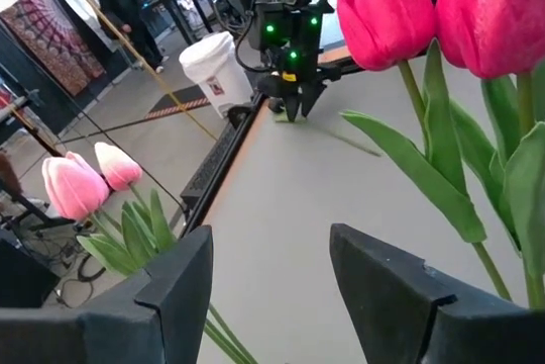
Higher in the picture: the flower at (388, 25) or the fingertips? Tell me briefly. The flower at (388, 25) is higher in the picture.
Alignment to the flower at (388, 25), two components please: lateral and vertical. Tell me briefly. Approximately 6 cm to the right and 7 cm up.
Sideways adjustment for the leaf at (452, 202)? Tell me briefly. It's 10 cm to the right.
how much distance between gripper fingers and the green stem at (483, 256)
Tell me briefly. Something like 15 cm.
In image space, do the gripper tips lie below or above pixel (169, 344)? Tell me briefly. In the camera image, the gripper tips are above pixel (169, 344).
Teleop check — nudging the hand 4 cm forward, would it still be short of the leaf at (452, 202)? Yep
